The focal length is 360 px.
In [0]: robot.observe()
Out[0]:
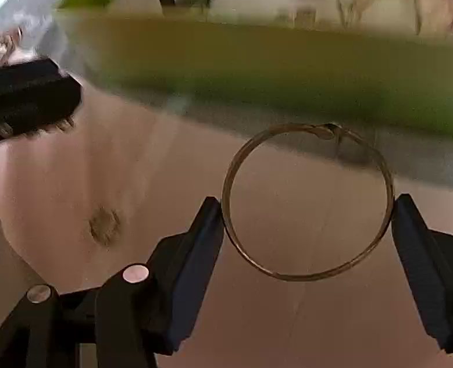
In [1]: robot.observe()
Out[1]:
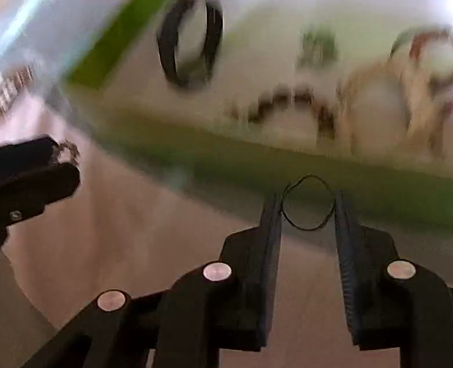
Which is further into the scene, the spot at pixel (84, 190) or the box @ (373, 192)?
The spot at pixel (84, 190).
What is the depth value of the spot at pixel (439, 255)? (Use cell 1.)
About 16.9 centimetres.
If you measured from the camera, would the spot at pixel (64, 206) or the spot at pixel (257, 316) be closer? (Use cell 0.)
The spot at pixel (257, 316).
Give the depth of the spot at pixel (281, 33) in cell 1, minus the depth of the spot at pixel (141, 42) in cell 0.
9.5 centimetres.
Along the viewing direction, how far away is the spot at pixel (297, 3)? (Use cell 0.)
About 22.3 centimetres.
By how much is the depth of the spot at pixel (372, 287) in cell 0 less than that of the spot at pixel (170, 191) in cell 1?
9.0 centimetres.
